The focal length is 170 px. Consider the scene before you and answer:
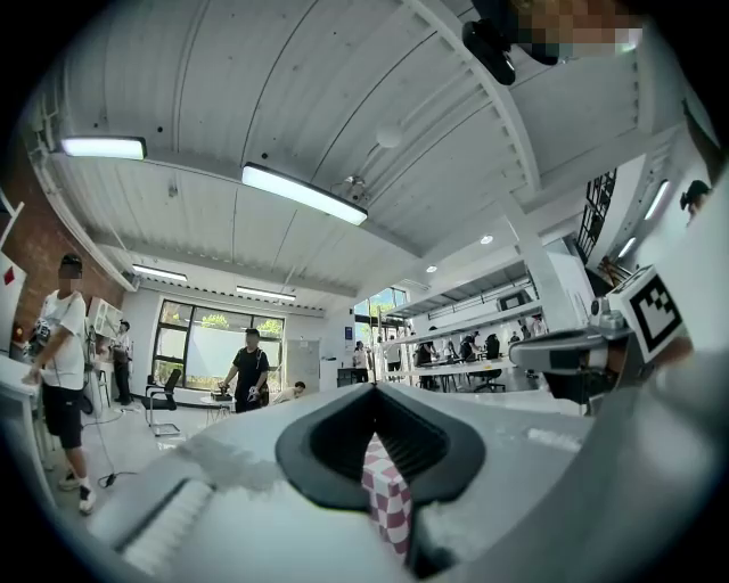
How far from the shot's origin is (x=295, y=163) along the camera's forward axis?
4.214ft

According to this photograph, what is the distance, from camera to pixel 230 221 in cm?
174.8

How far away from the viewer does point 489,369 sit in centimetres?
120.9

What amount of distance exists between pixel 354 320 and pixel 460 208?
4.980 m

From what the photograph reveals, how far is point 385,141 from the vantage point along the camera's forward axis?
3.213ft

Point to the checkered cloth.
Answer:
[387, 506]

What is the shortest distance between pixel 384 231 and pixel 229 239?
2.249m

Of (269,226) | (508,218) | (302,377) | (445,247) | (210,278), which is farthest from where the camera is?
(302,377)

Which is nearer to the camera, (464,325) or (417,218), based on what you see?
(464,325)

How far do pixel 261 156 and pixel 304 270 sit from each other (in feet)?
6.896

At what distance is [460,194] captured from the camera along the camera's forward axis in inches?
67.06

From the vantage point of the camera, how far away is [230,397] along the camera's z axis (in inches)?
66.43

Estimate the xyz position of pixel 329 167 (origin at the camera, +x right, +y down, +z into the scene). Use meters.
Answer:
(-0.377, -1.206, 1.381)

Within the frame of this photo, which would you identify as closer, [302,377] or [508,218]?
[508,218]

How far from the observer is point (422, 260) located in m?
2.661

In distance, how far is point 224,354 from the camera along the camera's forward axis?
138.70 inches

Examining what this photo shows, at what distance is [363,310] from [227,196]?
563.4cm

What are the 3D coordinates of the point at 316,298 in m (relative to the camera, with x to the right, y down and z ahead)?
(-1.435, 0.099, 4.466)
